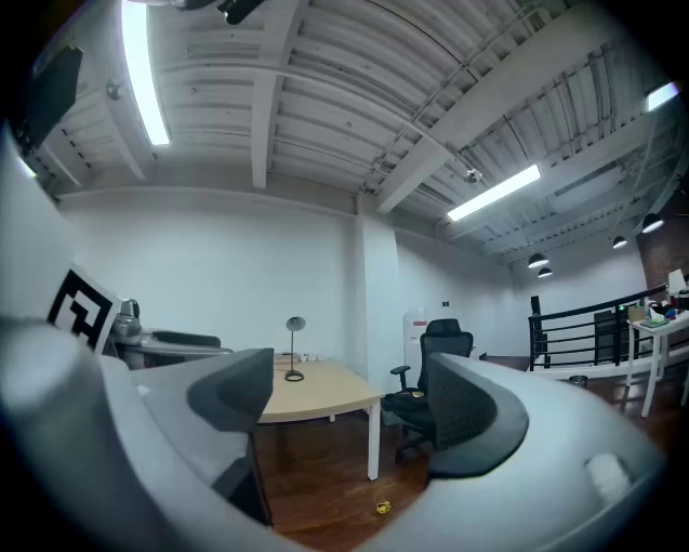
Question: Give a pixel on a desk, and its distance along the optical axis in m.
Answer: [314, 394], 0.83 m

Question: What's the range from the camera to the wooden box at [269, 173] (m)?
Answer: No wooden box visible

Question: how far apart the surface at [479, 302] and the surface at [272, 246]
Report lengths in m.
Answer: About 4.29 m

